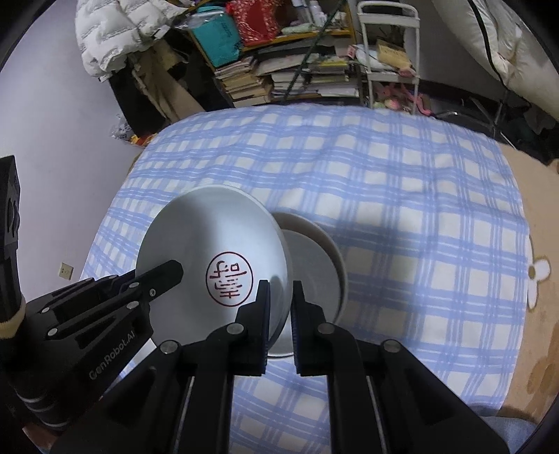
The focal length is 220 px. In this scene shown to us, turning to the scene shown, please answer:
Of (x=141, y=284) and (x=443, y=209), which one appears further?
(x=443, y=209)

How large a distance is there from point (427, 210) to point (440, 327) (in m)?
0.133

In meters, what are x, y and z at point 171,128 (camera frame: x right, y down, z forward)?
(-0.316, -0.303, 0.523)

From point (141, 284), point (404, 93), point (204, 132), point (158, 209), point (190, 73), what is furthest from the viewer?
point (190, 73)

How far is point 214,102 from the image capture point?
3.407 ft

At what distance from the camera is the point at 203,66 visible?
833mm

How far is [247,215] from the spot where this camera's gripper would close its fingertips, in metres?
0.052

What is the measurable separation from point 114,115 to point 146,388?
1.415 metres

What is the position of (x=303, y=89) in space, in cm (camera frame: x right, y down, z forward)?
(12.0, -68.3, 87.3)

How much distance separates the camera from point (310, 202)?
0.261m

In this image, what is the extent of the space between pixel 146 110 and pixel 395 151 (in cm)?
115.5

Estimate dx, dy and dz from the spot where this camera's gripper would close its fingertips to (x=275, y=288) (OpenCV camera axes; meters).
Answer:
(-0.003, -0.001, 0.001)

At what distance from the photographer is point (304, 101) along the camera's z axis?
94.3 cm

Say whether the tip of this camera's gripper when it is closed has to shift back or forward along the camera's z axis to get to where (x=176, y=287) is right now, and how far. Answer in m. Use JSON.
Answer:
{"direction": "forward", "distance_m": 0.020}

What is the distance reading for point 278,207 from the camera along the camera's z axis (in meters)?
0.273

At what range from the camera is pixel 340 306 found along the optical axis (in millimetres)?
160

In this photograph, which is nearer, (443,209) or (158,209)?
(443,209)

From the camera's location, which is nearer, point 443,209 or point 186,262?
point 186,262

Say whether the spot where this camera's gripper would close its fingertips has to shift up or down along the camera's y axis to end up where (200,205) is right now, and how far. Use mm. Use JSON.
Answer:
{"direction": "up", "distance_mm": 54}

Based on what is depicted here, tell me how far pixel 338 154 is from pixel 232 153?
17.6cm

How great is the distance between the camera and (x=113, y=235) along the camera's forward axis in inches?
15.38

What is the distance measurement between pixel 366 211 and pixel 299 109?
0.249 metres

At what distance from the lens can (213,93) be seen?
3.223 feet

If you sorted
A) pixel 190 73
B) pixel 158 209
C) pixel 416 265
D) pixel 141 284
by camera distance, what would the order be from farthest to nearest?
pixel 190 73 > pixel 158 209 > pixel 416 265 > pixel 141 284

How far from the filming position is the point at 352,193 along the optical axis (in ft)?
0.823

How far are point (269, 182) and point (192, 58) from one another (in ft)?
3.465

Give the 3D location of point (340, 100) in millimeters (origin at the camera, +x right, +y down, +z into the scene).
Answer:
(300, -634, 875)
